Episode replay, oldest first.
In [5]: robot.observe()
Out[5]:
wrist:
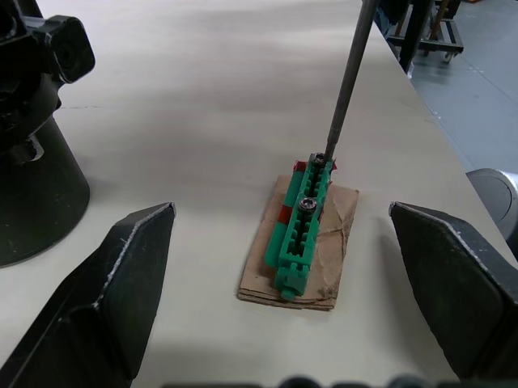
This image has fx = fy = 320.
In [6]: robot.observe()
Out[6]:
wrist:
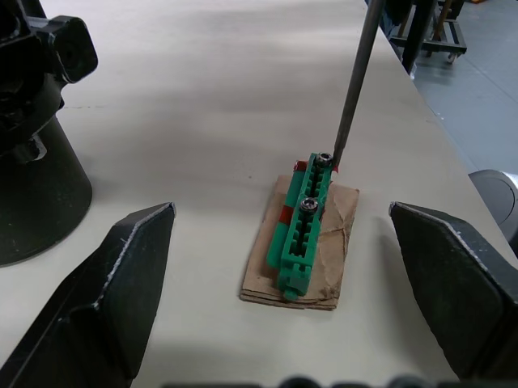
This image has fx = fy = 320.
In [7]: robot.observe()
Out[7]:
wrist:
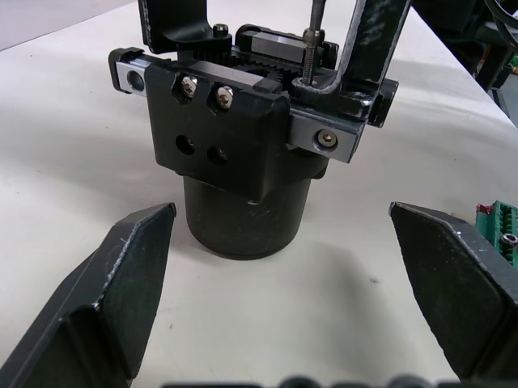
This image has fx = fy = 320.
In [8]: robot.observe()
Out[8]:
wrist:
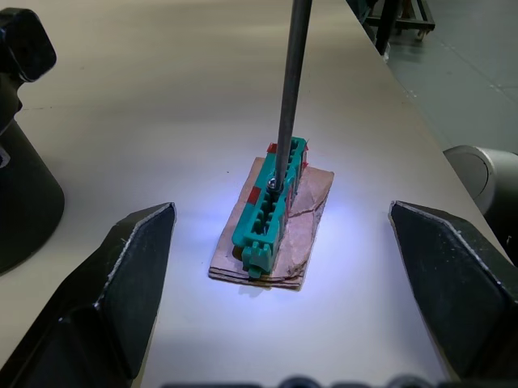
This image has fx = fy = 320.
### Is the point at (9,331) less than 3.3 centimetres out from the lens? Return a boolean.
False

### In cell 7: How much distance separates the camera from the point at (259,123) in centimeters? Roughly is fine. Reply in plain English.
The z-distance from the camera to the point at (259,123) is 7 centimetres.

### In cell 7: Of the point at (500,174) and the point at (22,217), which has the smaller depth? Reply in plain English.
Measured from the camera, the closer of the point at (500,174) and the point at (22,217) is the point at (22,217).

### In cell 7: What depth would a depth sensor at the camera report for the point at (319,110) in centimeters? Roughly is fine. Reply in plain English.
The distance between the camera and the point at (319,110) comes out to 8 centimetres.

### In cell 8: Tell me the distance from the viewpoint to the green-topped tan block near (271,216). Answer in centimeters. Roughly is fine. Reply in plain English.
The scene depth at the green-topped tan block near (271,216) is 9 centimetres.

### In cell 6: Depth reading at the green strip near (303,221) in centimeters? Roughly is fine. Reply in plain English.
The green strip near (303,221) has a depth from the camera of 9 centimetres.

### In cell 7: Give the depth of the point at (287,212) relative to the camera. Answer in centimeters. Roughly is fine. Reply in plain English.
Measured from the camera, the point at (287,212) is 11 centimetres away.

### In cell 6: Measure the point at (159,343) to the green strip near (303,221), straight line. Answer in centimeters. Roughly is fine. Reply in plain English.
Straight-line distance, the point at (159,343) to the green strip near (303,221): 5 centimetres.

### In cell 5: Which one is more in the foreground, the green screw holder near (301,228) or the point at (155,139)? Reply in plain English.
Of the green screw holder near (301,228) and the point at (155,139), the lower depth value goes to the green screw holder near (301,228).

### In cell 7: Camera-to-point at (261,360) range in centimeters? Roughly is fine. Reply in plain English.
The point at (261,360) lies at roughly 9 centimetres from the camera.

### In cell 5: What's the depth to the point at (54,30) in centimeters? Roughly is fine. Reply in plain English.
The point at (54,30) has a depth from the camera of 7 centimetres.

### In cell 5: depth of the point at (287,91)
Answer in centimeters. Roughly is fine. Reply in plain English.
The estimated depth of the point at (287,91) from the camera is 16 centimetres.

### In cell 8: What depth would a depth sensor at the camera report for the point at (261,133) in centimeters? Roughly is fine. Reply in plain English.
The point at (261,133) has a depth from the camera of 13 centimetres.

